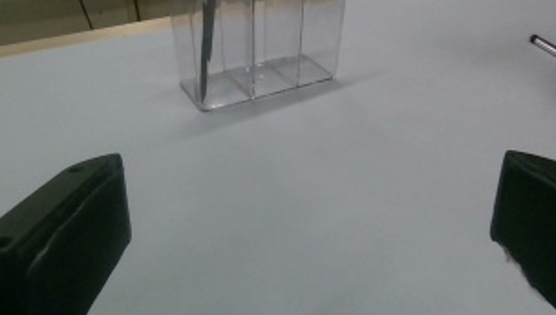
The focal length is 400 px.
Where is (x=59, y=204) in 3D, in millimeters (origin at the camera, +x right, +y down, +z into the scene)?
(-38, 8, 68)

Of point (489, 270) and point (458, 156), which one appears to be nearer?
point (489, 270)

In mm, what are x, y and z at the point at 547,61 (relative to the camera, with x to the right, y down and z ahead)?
(267, -95, 390)

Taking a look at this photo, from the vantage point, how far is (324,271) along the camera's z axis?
0.635 ft

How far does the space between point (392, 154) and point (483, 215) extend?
6.6 centimetres

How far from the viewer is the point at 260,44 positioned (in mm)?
287

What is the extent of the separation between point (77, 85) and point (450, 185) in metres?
0.30

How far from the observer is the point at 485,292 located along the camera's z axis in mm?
188

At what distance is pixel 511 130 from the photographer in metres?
0.29

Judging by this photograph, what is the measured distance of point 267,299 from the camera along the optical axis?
0.595 ft

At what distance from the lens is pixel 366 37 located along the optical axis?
0.42 metres

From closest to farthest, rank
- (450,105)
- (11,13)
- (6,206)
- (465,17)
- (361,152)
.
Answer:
(6,206) → (361,152) → (450,105) → (465,17) → (11,13)

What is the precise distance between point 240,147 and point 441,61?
0.23 m

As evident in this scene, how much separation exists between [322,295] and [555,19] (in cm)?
49.8

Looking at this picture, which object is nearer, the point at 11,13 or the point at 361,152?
the point at 361,152

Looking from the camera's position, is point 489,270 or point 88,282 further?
point 489,270

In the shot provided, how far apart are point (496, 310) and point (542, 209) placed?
0.422ft

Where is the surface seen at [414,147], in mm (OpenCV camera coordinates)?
(93, -7, 273)

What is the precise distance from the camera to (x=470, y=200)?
23.4 cm

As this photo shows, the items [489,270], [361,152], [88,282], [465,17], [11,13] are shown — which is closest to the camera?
[88,282]

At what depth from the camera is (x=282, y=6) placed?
27.7cm

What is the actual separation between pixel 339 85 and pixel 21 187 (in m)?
0.24

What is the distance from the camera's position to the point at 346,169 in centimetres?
25.2
